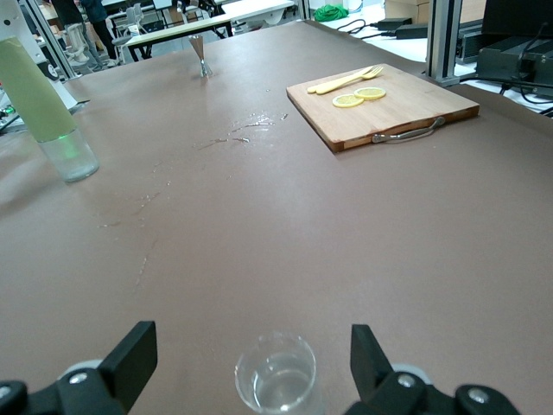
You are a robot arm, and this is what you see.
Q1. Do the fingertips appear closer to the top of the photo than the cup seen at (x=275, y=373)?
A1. Yes.

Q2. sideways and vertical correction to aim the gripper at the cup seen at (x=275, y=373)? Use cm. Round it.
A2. To aim the arm at the cup seen at (x=275, y=373), jog it 1cm right and 7cm down.

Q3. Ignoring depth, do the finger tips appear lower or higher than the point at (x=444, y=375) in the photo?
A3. In the photo, the finger tips appear higher than the point at (x=444, y=375).

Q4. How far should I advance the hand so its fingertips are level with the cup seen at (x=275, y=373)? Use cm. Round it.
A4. Looking down the gripper's axis, the fingertips are behind the cup seen at (x=275, y=373) by 8cm.

